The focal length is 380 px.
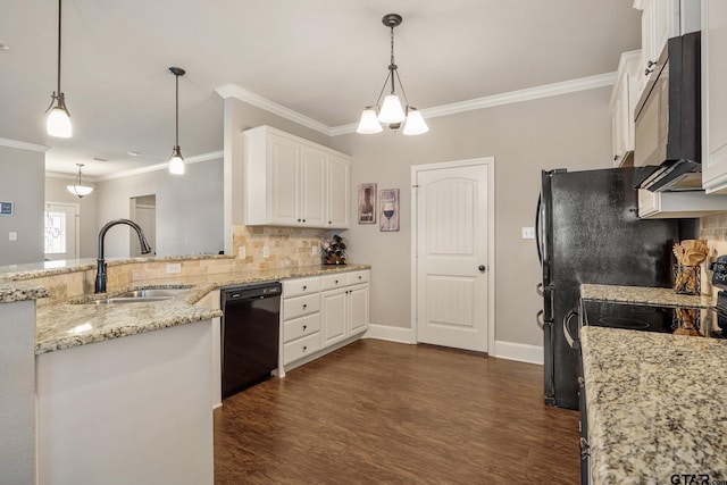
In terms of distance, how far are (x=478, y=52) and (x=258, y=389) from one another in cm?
306

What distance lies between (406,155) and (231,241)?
2092 mm

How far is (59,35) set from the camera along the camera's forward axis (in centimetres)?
231

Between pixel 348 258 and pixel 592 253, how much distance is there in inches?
109

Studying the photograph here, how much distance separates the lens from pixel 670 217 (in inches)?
88.4

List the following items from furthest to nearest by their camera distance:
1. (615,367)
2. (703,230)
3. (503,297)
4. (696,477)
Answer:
(503,297) → (703,230) → (615,367) → (696,477)

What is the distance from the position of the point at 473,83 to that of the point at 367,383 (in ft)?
9.04

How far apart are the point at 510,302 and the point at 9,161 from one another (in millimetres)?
6568

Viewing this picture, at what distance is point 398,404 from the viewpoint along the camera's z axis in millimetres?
2613

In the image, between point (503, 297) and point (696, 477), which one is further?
point (503, 297)

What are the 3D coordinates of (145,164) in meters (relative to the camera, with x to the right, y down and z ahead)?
(-3.92, -1.41, 6.79)

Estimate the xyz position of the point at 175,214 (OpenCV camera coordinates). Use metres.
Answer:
(-3.30, -0.50, 6.61)

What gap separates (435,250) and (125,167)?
20.3 ft

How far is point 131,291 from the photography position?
2285 millimetres

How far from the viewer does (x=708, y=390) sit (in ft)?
2.48

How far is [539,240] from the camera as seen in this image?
9.27 feet

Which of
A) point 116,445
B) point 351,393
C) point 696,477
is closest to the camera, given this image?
point 696,477

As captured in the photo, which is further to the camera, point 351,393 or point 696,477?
point 351,393

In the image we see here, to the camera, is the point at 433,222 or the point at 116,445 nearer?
the point at 116,445

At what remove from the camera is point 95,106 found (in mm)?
3982

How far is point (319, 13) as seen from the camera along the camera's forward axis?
2.34 metres

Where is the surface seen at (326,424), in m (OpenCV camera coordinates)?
(-0.23, 1.13, 2.35)

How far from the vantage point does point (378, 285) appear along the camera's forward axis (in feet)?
14.4
